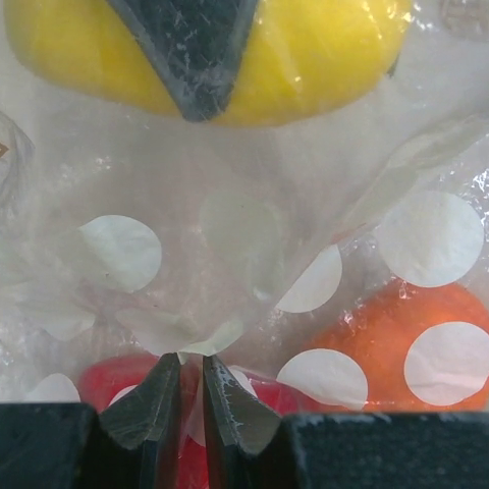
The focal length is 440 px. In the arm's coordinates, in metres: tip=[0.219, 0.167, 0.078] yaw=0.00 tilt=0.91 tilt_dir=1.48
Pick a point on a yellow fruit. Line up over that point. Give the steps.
Yellow fruit: at (318, 55)
Going straight down, the gripper lands at: (173, 348)
Error right in the image ≈ 0.024 m
Error up in the image ≈ 0.075 m
Image right, in the arm's axes = (cos(yaw), sin(yaw)) = (cos(0.00), sin(0.00)) = (1.000, 0.000)
Image up, in the arm's axes = (-sin(yaw), cos(yaw)) = (0.000, 1.000)
Move = error right · image right + error up · image up = 0.024 · (1.000, 0.000) + 0.075 · (0.000, 1.000) = (0.024, 0.075) m
Goal = tip + move = (0.219, 0.167) + (0.024, 0.075) = (0.243, 0.242) m
Length of the move = √(0.024² + 0.075²) = 0.079 m
Lined up already (within 0.02 m)? 0.079 ≥ 0.02, so no
